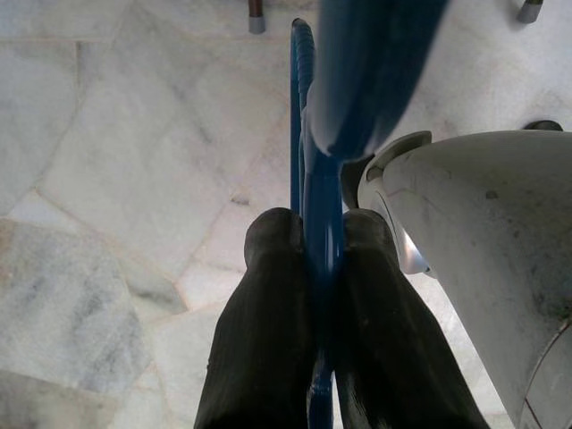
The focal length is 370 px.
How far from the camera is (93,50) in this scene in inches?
23.94

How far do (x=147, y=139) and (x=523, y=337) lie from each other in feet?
2.057

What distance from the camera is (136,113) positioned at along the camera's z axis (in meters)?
0.620

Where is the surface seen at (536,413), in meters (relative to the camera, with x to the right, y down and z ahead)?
(0.071, 0.058, 0.105)

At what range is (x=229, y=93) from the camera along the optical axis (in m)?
0.596

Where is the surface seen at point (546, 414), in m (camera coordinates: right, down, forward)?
(0.072, 0.056, 0.101)

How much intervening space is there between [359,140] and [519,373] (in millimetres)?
96

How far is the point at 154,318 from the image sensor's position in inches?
27.18

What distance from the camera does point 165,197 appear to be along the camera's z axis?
642 millimetres

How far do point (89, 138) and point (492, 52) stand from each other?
674mm

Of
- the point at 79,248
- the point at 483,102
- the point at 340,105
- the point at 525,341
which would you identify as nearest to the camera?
the point at 340,105

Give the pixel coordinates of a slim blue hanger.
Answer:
[303, 133]

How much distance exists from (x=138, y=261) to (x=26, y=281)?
0.791ft

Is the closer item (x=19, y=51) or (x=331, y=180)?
(x=331, y=180)

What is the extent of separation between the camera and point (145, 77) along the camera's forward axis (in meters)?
0.607

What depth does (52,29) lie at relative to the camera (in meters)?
0.610

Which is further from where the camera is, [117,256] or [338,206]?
[117,256]

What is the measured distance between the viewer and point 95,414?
2.451 ft
